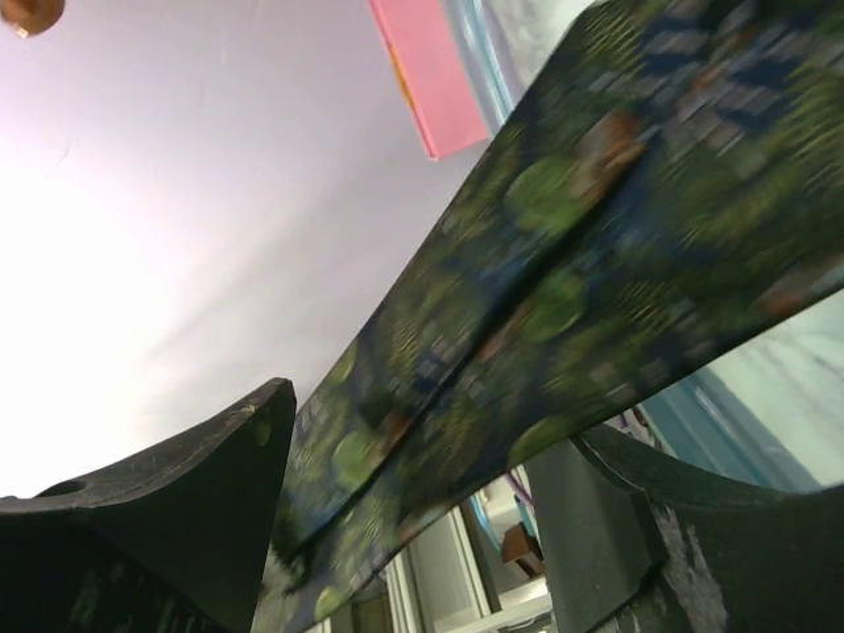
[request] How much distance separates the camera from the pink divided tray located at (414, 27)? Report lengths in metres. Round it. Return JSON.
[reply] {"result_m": 0.36}
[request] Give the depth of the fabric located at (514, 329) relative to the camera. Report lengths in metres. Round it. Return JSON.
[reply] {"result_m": 0.11}
